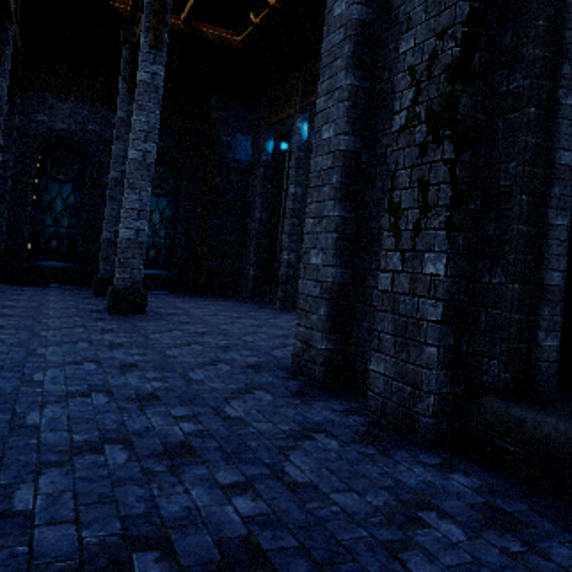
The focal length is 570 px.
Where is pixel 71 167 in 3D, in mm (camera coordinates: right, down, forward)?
(-6757, -3890, 19305)

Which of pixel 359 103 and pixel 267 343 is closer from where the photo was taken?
pixel 359 103

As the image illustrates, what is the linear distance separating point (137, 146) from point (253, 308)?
19.6ft

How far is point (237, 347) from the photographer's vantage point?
29.1ft

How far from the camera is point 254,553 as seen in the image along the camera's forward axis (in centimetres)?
270

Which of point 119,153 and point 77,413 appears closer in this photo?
point 77,413

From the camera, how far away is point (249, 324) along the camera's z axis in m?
12.2

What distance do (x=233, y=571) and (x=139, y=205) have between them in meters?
10.5

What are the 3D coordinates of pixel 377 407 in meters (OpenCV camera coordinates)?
(0.85, 1.08, 5.12)

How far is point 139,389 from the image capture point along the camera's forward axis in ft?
18.8

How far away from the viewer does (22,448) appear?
3939mm

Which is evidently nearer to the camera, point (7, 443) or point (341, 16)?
point (7, 443)

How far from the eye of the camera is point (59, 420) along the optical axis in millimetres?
4597

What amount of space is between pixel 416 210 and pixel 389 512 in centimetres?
252

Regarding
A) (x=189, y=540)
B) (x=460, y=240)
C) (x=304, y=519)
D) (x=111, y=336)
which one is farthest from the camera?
(x=111, y=336)

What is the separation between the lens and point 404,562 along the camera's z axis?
265 centimetres

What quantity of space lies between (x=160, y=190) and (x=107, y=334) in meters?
12.0

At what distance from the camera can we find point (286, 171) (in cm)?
1754

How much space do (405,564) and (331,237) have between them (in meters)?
4.12

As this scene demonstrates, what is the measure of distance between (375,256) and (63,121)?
51.9 feet

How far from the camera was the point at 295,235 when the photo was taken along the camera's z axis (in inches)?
656

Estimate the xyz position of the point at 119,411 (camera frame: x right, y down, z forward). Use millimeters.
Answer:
(-1316, 1005, 4942)

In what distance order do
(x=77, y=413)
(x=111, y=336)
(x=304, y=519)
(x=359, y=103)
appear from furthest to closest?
(x=111, y=336)
(x=359, y=103)
(x=77, y=413)
(x=304, y=519)
